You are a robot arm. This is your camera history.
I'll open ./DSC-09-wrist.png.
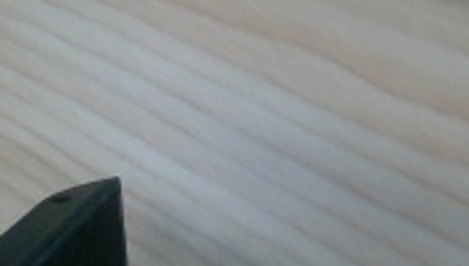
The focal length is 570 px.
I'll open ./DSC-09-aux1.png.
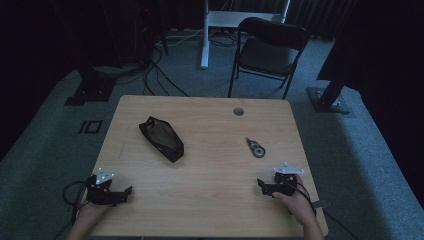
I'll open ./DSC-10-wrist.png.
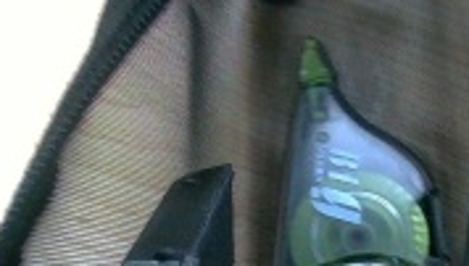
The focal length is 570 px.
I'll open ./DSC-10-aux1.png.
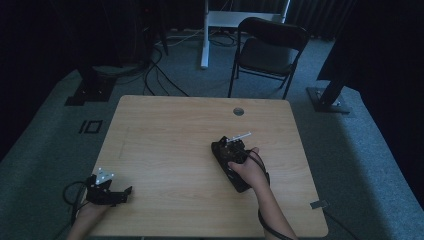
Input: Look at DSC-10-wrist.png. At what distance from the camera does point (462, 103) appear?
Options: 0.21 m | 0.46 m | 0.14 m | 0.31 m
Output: 0.14 m
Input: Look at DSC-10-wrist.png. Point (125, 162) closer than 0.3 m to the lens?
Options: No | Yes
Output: Yes
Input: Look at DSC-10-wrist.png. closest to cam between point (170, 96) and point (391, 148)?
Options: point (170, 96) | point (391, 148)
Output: point (391, 148)
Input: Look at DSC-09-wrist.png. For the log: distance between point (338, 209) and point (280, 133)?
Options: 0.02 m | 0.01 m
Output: 0.02 m
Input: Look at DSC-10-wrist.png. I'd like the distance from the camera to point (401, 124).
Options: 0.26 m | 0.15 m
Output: 0.15 m
